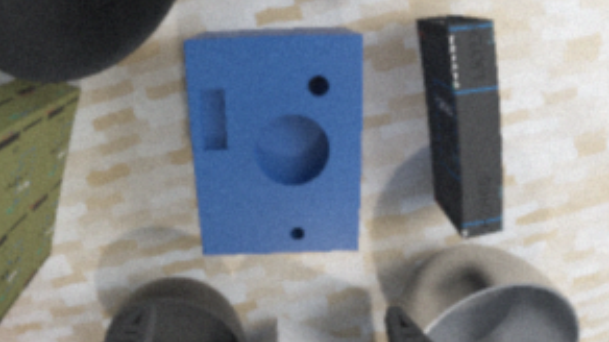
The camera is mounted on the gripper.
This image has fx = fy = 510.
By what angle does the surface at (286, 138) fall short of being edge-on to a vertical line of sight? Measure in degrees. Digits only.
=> 90
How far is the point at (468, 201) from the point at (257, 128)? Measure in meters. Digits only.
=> 0.116
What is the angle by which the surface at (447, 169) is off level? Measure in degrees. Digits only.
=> 90
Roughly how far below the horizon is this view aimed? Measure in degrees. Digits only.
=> 71
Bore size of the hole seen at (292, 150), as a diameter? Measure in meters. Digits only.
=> 0.036
